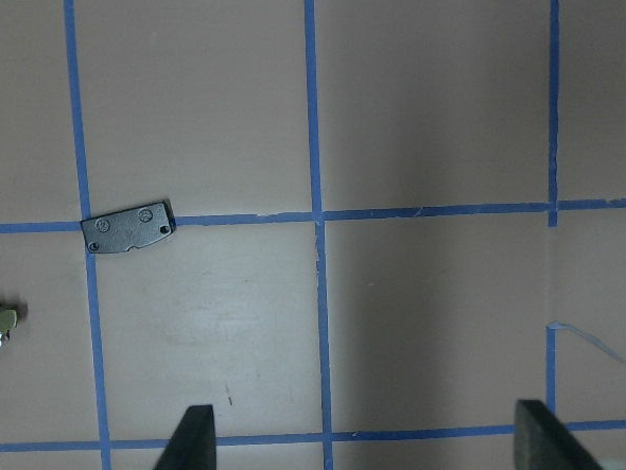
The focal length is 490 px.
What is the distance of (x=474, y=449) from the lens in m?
0.532

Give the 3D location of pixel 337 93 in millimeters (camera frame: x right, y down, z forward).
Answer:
(25, -144, 500)

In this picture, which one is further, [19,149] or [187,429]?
[19,149]

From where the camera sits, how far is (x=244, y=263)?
1.703 feet

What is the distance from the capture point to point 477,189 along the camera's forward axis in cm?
50.6

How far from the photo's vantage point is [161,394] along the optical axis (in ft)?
1.752

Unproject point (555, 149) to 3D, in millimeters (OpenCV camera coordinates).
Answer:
(249, -88, 500)

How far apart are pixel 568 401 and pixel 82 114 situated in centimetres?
59.5

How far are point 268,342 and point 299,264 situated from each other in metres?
0.090

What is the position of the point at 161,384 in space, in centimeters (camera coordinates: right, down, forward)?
(-16.3, 16.1, 53.3)

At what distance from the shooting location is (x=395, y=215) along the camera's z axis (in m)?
0.511

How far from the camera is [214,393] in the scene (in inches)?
20.97

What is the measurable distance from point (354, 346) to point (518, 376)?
17.9 cm

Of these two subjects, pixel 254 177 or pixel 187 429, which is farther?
pixel 254 177

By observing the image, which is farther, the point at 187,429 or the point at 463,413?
the point at 463,413

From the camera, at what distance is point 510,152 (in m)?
0.502

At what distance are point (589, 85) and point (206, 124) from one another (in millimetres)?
392

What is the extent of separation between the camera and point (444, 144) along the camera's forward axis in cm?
50.3

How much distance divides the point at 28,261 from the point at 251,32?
33.4 centimetres

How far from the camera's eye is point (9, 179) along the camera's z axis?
1.693 feet

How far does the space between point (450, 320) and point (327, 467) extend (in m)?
0.209
